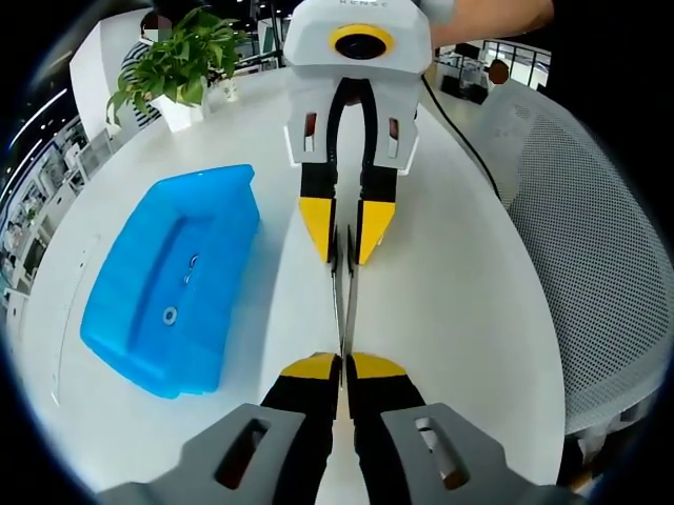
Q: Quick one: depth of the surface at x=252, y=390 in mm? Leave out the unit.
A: 107
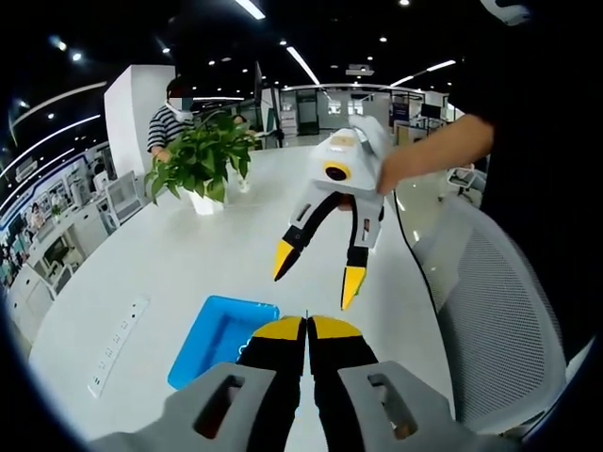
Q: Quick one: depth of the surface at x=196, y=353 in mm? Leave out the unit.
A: 217
